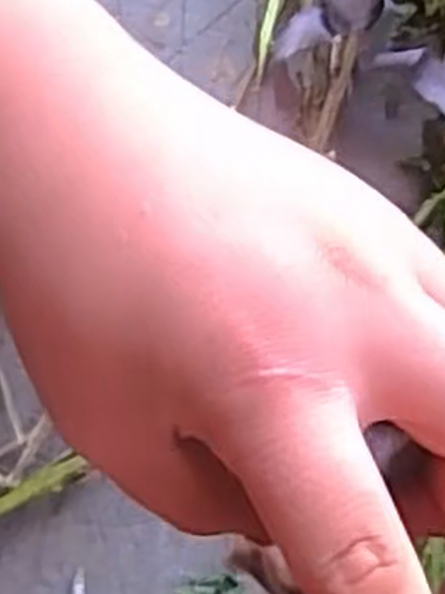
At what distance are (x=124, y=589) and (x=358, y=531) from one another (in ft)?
1.980

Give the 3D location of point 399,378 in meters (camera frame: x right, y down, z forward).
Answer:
(0.035, 0.016, 0.203)

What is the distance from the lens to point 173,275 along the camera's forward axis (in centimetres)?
20.3

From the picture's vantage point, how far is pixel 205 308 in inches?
7.85

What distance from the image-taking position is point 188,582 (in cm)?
75.8

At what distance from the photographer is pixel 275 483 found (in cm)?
19.1

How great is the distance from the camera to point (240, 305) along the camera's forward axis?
0.198m

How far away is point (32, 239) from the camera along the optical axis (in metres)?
0.217

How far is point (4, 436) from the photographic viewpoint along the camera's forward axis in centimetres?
76.9

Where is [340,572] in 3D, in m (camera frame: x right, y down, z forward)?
(0.021, 0.049, 0.186)

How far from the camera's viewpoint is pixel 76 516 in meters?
0.766

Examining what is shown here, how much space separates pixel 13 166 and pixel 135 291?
0.039 m

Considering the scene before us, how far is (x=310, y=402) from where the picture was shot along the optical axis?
0.631 feet

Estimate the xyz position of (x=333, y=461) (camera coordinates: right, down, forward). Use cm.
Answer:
(2.1, 3.0, 18.9)

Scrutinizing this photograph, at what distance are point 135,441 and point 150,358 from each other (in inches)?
1.21

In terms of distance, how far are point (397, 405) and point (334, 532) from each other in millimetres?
32

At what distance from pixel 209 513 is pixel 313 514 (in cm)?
6.5
